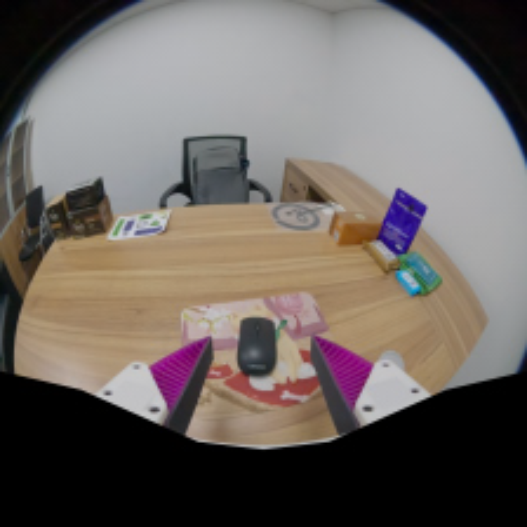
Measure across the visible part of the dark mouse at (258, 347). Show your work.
True size ≈ 5.2 cm
Edges: (238, 347), (274, 347)
Size in the image = 274 − 238 = 36 px
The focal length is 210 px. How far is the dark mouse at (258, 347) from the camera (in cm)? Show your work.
Depth = focal length × true size / size in the image = 210 × 5.2 / 36 = 30.3 cm
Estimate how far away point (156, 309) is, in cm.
34.2
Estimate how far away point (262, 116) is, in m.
1.334
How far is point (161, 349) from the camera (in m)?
0.286
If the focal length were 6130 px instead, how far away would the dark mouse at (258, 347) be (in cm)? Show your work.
Depth = focal length × true size / size in the image = 6130 × 5.2 / 36 = 885.4 cm
